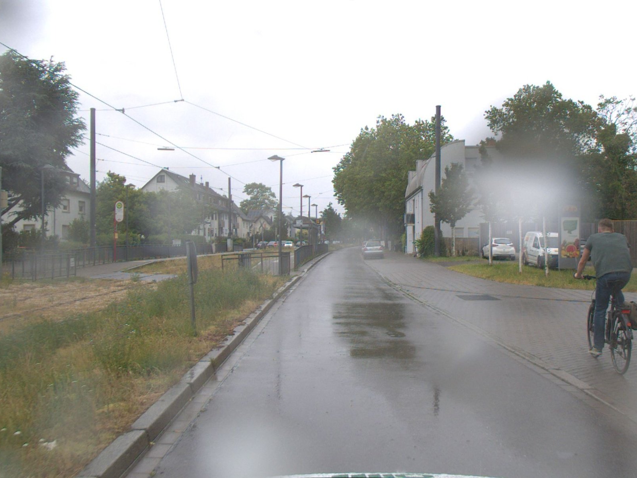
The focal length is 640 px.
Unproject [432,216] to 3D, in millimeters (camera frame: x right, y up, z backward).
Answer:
(9516, 1837, -53356)

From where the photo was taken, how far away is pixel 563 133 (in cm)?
7848

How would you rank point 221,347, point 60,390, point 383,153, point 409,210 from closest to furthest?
1. point 60,390
2. point 221,347
3. point 409,210
4. point 383,153

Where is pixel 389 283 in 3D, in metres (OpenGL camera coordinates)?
(2.66, -1.59, -24.10)

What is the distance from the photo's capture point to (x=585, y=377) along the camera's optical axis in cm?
693

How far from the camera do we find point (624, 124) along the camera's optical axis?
47.6m

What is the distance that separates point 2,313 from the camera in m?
14.3

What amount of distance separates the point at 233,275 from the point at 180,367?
8.46 meters

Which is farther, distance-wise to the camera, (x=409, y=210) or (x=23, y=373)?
(x=409, y=210)

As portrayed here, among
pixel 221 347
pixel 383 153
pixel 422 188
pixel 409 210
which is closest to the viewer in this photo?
pixel 221 347

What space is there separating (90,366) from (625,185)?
45692mm

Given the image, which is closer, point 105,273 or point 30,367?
point 30,367

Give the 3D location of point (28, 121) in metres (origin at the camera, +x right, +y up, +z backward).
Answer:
(-16.61, 6.41, -37.70)

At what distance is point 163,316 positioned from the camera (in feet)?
36.8

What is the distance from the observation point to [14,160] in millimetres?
37932

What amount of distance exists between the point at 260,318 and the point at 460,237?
3922cm

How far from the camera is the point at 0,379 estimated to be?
6.15 meters

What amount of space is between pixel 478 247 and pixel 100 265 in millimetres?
27806

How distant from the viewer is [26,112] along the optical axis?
40.4 m

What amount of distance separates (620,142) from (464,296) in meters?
36.6

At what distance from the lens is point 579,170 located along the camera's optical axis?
1818 inches

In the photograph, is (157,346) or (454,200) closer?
(157,346)

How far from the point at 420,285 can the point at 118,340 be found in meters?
14.6
